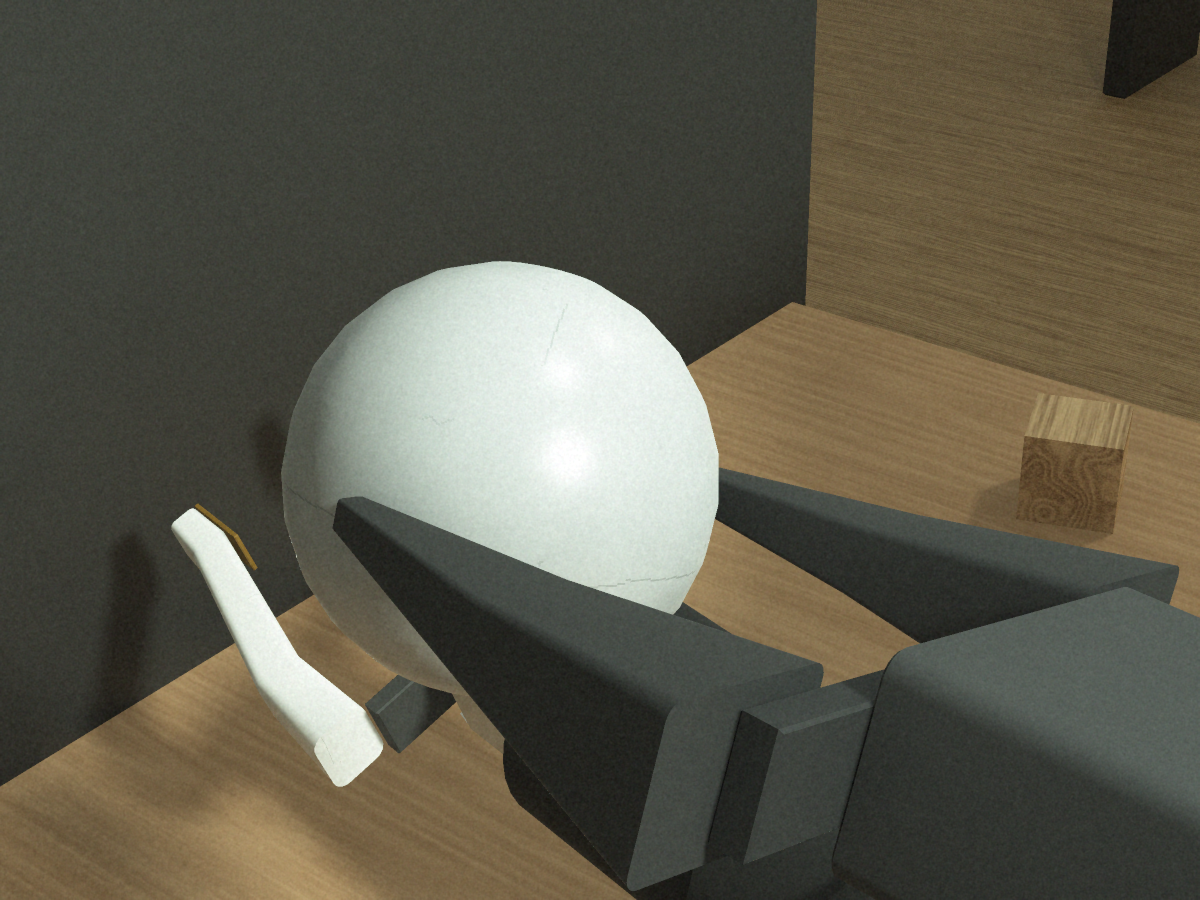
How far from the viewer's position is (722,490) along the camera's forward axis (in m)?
0.322

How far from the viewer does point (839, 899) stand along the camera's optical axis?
42.7cm

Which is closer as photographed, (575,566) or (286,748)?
(575,566)

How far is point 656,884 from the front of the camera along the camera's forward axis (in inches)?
18.77

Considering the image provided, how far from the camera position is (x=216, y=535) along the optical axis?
1.994 ft

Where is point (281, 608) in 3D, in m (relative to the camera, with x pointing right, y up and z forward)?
(-0.117, -0.058, 0.739)

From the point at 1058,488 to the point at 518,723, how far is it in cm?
57.8

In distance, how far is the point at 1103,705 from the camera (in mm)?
225

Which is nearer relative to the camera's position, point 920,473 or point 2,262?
point 2,262

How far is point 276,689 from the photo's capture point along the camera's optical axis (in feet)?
1.821

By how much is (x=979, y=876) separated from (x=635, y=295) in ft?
2.138

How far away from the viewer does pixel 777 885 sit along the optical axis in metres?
0.441

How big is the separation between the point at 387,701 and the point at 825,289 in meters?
2.161

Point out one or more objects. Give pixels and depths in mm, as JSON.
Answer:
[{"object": "ball", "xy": [502, 444], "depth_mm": 275}]

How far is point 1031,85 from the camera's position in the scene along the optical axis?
3.359m

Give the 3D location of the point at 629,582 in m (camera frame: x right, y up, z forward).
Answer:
(0.004, -0.019, 0.284)

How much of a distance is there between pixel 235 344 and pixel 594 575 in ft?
1.381

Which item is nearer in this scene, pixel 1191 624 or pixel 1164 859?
pixel 1164 859
